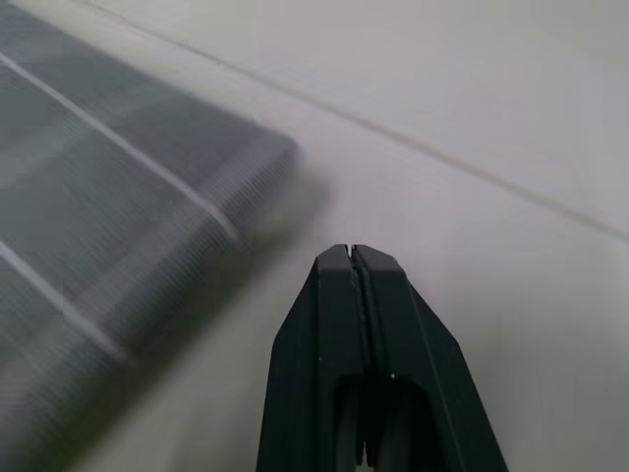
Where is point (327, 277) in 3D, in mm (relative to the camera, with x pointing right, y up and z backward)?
(3, -8, -74)

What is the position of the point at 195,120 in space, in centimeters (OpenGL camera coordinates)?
(-3.7, 3.7, -12.5)

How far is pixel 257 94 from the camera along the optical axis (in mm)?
167

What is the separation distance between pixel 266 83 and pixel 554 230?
131 mm

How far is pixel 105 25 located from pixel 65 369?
6.65 inches

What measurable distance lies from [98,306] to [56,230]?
0.027 m

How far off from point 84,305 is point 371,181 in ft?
0.326

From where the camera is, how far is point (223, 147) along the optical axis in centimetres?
11.4

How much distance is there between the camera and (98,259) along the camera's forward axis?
0.307 feet

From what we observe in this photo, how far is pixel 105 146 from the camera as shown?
0.387 feet

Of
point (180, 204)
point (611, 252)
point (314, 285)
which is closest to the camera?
point (314, 285)

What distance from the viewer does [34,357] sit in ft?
0.266

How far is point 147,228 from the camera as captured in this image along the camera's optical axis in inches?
3.88

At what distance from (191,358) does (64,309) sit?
0.031 meters

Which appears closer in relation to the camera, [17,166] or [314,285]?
[314,285]

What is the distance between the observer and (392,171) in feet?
0.488

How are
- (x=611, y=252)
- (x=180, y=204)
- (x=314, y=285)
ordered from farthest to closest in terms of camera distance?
(x=611, y=252)
(x=180, y=204)
(x=314, y=285)

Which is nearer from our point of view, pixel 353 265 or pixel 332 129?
pixel 353 265

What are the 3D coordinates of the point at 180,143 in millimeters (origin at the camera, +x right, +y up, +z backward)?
(-40, 28, -118)

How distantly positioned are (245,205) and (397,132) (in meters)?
0.086

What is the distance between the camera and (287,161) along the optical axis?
11.8 cm

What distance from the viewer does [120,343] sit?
0.086 m

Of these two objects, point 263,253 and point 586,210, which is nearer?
point 263,253
